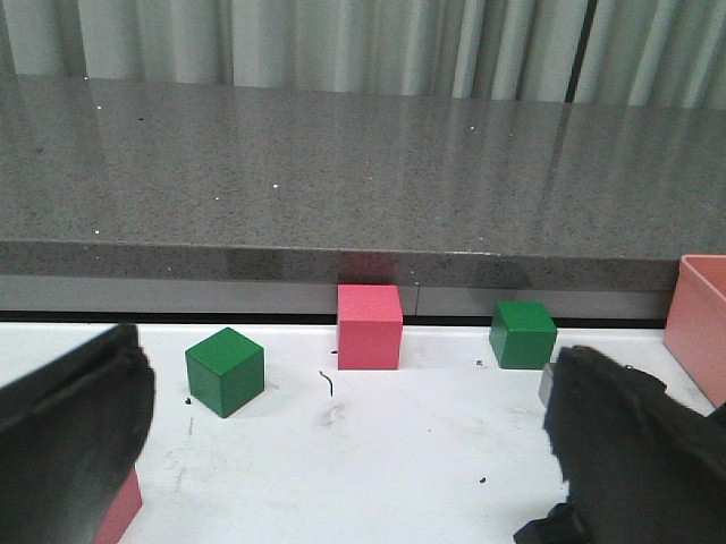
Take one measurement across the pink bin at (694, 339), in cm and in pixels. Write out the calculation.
True span ≈ 12.4 cm
Opposite edges: (694, 255), (694, 381)
Apparent span = 381 − 255 = 126 px
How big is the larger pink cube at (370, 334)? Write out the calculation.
True span ≈ 8.0 cm
Opposite edges: (370, 286), (370, 368)
Apparent span = 368 − 286 = 82 px
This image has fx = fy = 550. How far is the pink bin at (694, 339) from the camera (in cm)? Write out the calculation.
Depth = focal length × true span ÷ apparent span = 550 × 12.4 ÷ 126 = 54.1 cm
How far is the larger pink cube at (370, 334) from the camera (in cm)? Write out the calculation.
Depth = focal length × true span ÷ apparent span = 550 × 8.0 ÷ 82 = 53.7 cm
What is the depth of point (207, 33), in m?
1.07
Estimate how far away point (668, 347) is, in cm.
58.4
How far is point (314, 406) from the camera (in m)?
0.49
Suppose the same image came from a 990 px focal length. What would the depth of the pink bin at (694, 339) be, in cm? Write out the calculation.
Depth = focal length × true span ÷ apparent span = 990 × 12.4 ÷ 126 = 97.4 cm
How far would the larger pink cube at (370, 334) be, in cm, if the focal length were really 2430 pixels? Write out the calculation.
Depth = focal length × true span ÷ apparent span = 2430 × 8.0 ÷ 82 = 237.1 cm
